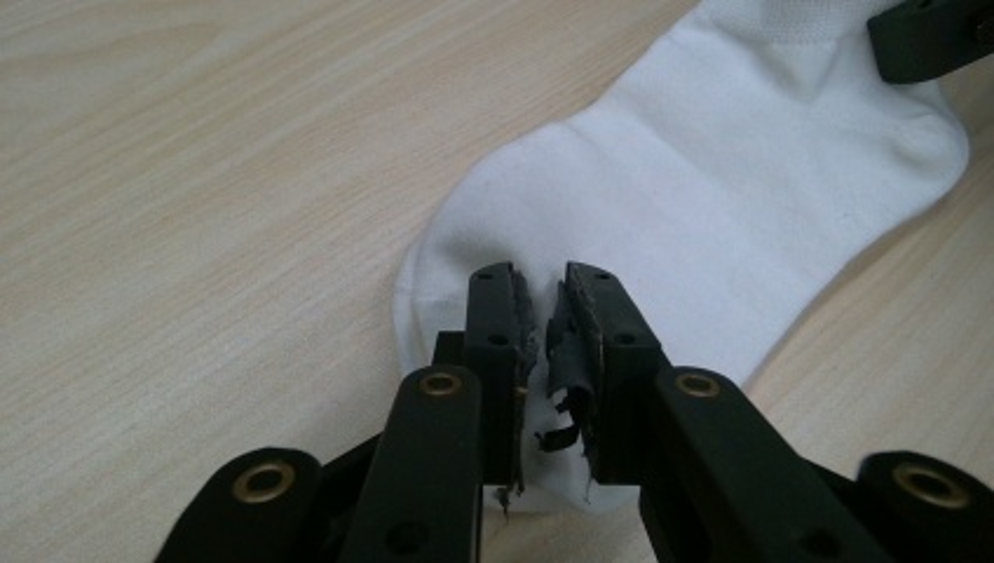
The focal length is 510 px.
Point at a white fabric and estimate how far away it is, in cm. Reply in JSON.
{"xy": [702, 200], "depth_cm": 13.3}
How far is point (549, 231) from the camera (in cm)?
11.2
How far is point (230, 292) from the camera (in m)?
0.125
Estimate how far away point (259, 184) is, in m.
0.139
